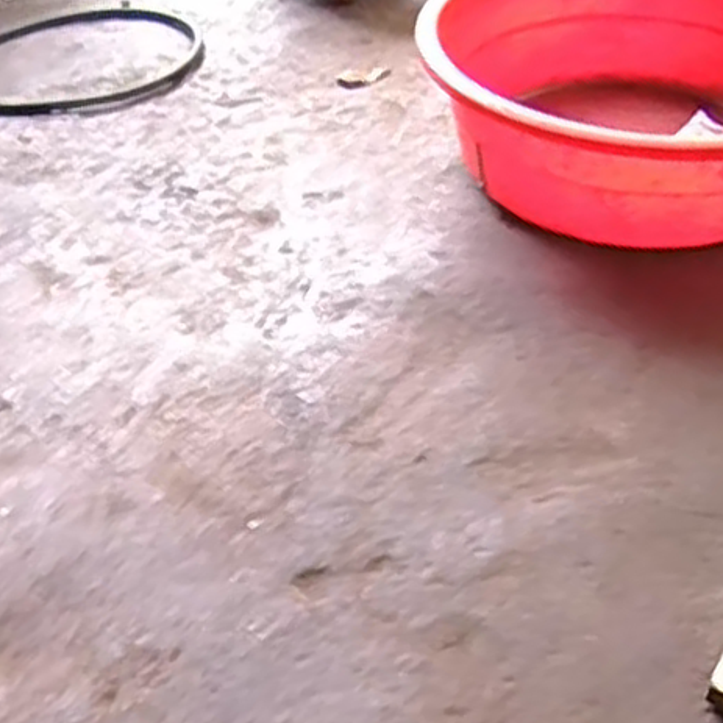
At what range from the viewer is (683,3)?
155.4 centimetres

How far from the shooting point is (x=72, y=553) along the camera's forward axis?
37.93 inches

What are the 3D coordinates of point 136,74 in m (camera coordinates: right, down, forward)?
(-0.352, -0.450, 1.705)

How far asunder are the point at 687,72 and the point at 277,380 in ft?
2.83

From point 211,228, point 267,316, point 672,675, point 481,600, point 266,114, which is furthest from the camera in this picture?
point 266,114

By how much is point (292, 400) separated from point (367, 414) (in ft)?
0.27

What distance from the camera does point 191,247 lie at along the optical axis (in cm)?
133.5

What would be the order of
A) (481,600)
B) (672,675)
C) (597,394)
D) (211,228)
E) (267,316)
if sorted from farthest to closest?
(211,228), (267,316), (597,394), (481,600), (672,675)

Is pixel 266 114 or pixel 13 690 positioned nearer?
pixel 13 690

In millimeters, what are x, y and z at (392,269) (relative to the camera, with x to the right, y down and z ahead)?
(39, -112, 1282)

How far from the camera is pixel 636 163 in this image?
1205 mm

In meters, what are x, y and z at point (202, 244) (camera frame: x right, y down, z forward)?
(-0.199, -0.146, 1.341)

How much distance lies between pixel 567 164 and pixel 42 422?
65.6 cm

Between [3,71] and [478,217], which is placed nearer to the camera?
[478,217]

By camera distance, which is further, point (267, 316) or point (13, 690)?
point (267, 316)

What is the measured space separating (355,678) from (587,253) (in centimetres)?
66.5

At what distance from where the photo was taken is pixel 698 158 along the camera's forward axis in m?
1.16

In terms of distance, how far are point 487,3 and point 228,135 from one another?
41.7cm

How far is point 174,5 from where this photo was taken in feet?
6.25

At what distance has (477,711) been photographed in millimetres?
797

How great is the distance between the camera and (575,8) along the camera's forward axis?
1.62 metres

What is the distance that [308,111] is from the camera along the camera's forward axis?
5.286 ft

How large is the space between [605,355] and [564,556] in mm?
292
